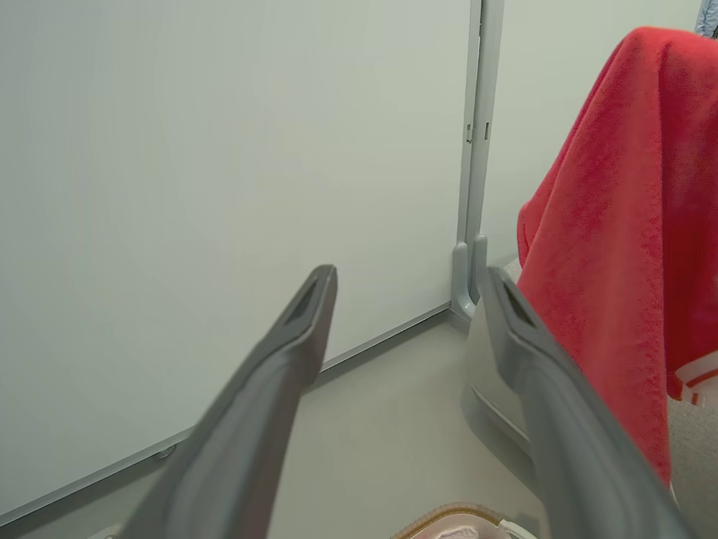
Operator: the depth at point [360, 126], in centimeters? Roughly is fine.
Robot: About 58 centimeters.
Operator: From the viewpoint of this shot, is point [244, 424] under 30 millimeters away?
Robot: No.
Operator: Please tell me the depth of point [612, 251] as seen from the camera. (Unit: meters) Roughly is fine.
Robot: About 0.15 meters.
